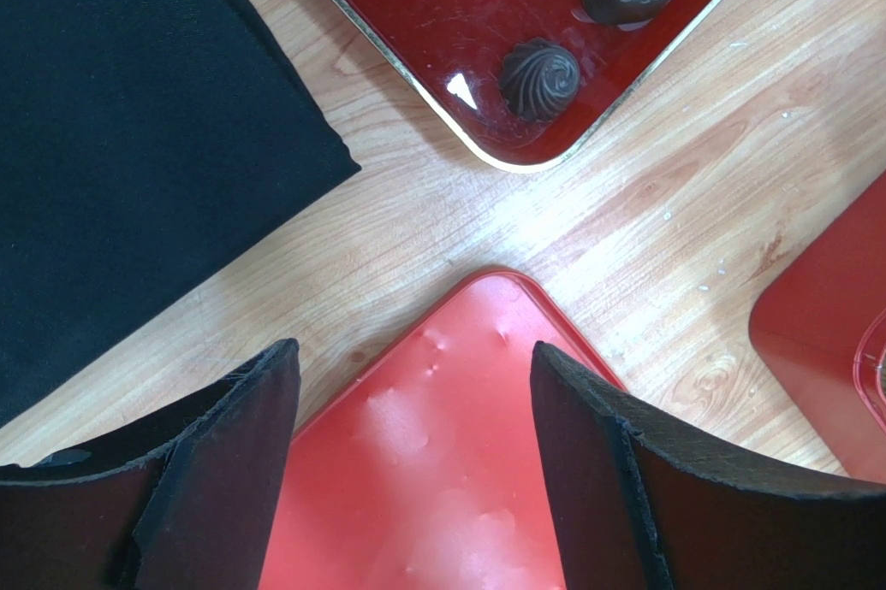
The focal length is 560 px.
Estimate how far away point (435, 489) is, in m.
0.245
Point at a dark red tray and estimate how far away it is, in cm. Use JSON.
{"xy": [445, 22], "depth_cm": 20.1}
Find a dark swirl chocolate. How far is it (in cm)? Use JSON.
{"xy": [540, 73], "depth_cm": 19.5}
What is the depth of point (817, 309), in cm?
23.4
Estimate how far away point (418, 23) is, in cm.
19.9
